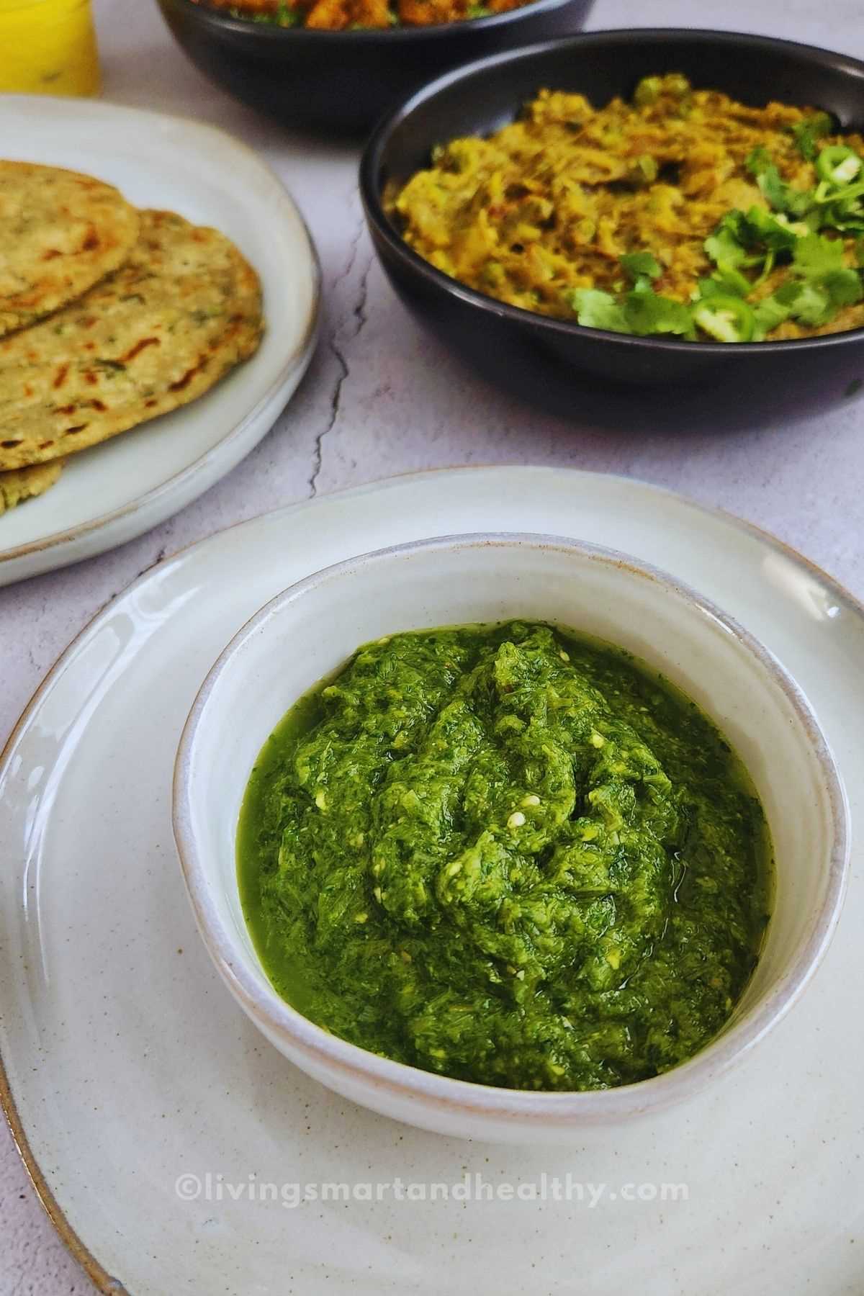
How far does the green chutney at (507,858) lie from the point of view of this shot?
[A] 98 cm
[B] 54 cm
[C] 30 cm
C
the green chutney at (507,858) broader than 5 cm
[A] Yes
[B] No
A
